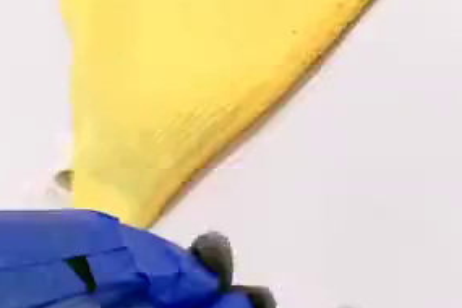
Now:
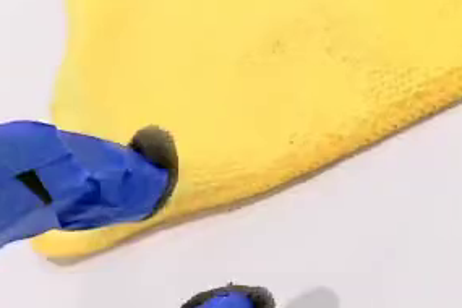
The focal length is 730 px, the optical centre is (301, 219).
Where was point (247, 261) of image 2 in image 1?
[277, 179]
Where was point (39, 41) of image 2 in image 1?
[52, 64]
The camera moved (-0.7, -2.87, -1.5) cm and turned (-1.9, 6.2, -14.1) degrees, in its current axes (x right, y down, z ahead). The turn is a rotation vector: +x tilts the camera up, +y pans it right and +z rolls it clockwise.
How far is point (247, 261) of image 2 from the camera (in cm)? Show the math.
Match in image 1: (277, 179)
Lens distortion: small
Corrected for the turn = (277, 179) rotated by (1.9, -6.2, 14.1) degrees = (212, 140)
Disparity in y = 140 - 261 = -121 px
Pixels from centre = 140 - 219 = -79 px
Depth = (focal length × move down - pixels from centre × move ahead) / disparity = (730 × (-2.87) - (-79) × (-1.5)) / (-121) = (-2095.1 - 118.5) / (-121) = -2213.6 / (-121) = 18.3 cm
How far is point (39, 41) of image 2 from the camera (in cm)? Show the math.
Match in image 1: (52, 64)
Lens distortion: small
Corrected for the turn = (52, 64) rotated by (1.9, -6.2, 14.1) degrees = (10, -37)
Disparity in y = -37 - 41 = -78 px
Pixels from centre = -37 - 219 = -256 px
Depth = (focal length × move down - pixels from centre × move ahead) / disparity = (730 × (-2.87) - (-256) × (-1.5)) / (-78) = (-2095.1 - 384) / (-78) = -2479.1 / (-78) = 31.8 cm
